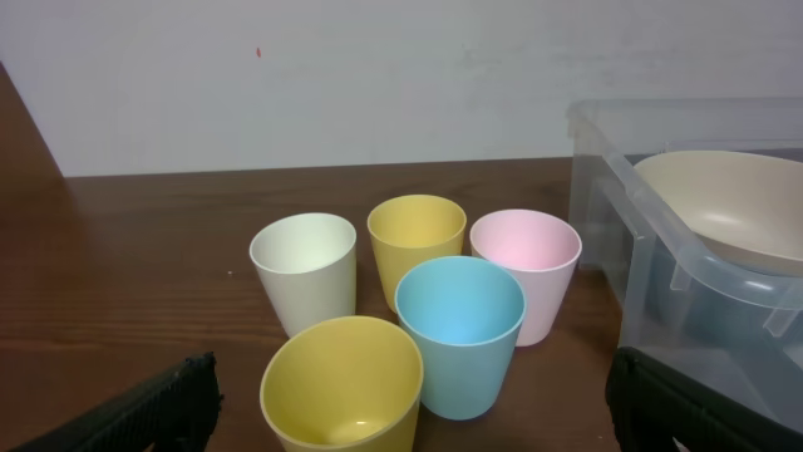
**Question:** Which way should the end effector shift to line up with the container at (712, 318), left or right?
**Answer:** right

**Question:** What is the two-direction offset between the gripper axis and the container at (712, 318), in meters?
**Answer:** right by 0.166 / down by 0.066

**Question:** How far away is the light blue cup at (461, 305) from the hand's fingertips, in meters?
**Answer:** 0.189

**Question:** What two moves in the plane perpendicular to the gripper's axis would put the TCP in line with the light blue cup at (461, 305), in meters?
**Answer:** right by 0.040 / down by 0.099

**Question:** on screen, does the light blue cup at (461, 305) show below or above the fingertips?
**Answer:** above

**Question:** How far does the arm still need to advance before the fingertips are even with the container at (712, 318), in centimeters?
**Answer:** 10.2

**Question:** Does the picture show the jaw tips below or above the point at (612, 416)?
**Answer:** above

